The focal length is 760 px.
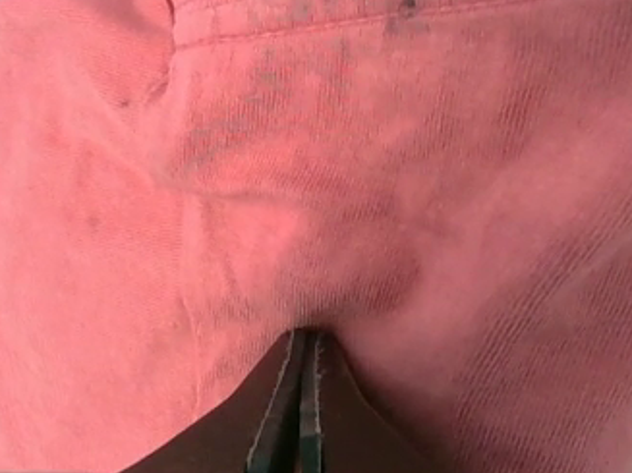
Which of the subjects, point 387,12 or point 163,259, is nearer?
point 387,12

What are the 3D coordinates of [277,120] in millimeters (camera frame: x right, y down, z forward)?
(-7, -20, 134)

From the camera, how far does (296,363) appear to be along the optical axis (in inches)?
4.90

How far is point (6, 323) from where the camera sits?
206 mm

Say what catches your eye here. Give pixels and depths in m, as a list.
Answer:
- cloth (302,176): 0.135 m

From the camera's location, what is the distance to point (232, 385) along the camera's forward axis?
15.5 cm

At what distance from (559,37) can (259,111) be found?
5.2 cm

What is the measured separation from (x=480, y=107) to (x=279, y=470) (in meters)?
0.06

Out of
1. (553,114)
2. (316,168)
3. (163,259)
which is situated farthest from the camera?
(163,259)

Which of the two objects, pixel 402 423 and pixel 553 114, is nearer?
pixel 553 114

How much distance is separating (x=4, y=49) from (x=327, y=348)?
10.5cm

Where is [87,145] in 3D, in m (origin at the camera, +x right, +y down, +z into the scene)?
(-0.050, -0.020, 0.168)

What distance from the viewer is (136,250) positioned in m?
0.17

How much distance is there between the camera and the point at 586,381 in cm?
11.6

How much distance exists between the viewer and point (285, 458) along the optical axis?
0.282 ft

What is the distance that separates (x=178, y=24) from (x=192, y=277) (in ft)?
0.16

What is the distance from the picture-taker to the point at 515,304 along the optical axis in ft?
0.39

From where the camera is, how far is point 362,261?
0.13m
